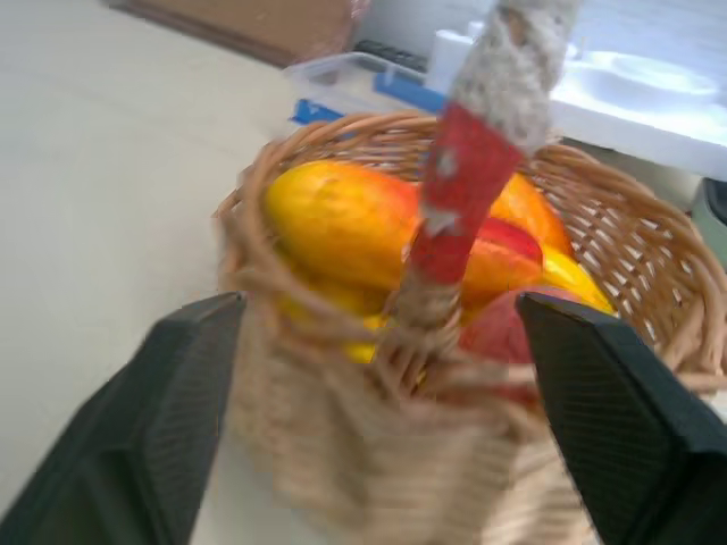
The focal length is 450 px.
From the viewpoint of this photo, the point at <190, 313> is 8.0 centimeters away.
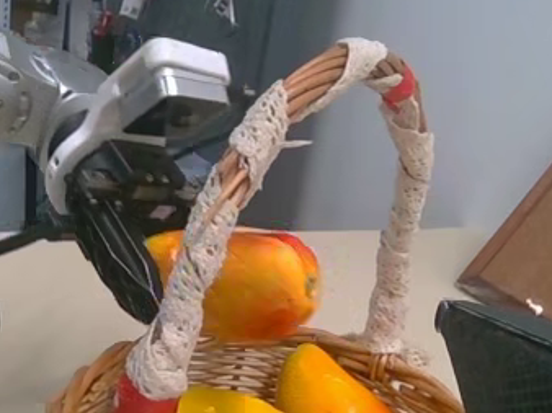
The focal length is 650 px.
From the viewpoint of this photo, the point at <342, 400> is 31.6 centimeters away.
